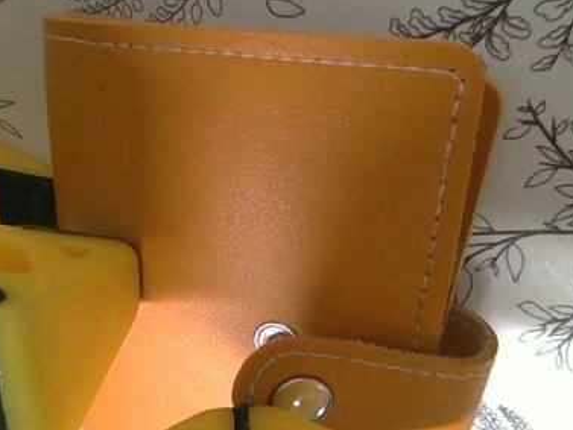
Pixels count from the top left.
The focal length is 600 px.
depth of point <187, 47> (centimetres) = 9
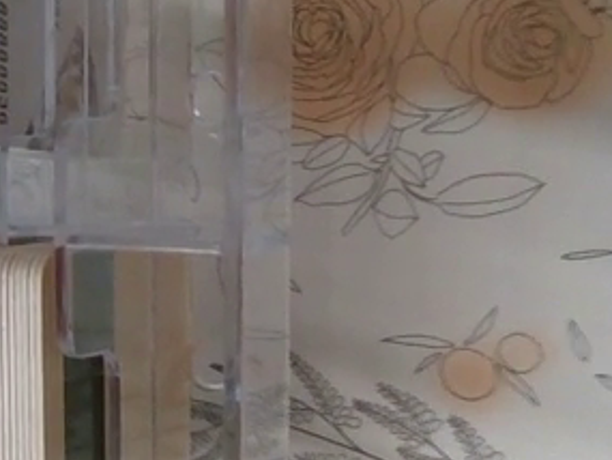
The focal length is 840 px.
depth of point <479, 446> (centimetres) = 17
